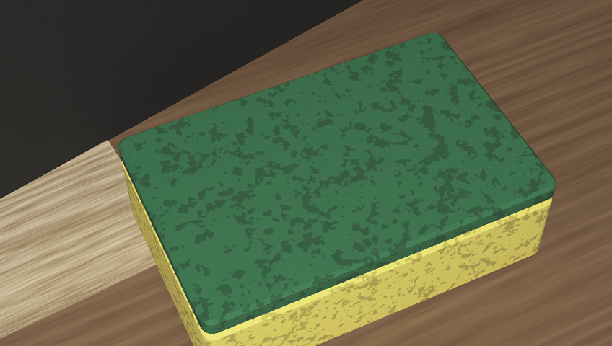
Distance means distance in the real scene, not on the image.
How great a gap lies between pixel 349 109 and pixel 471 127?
0.035 metres

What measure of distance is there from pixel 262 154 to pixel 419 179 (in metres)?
0.044

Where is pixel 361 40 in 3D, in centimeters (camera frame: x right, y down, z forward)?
(1.9, -4.7, 37.4)

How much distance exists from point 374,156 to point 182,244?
0.059 m

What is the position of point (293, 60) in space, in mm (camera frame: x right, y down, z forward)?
(-4, -39, 367)

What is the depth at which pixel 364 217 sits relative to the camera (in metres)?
0.282

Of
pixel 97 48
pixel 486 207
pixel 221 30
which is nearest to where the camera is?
pixel 486 207

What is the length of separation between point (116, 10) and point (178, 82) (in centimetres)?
4.4

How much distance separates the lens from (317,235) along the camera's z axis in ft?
0.915

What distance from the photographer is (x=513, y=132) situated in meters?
0.301

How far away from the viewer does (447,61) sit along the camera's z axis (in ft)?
1.045

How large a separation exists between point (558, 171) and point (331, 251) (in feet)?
0.317

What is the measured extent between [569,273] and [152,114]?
0.142 metres

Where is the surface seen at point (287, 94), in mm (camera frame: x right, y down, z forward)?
(-5, -23, 310)

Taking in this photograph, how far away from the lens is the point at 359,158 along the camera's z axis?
0.295 metres

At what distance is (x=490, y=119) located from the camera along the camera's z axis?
0.997 ft

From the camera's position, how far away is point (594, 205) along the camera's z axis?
0.327m

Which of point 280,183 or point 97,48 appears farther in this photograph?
point 97,48

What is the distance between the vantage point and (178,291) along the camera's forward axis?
284mm

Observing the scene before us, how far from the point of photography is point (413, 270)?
0.287m

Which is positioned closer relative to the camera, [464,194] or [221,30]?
[464,194]

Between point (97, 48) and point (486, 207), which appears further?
point (97, 48)

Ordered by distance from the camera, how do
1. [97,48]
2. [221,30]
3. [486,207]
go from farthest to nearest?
[221,30] > [97,48] > [486,207]
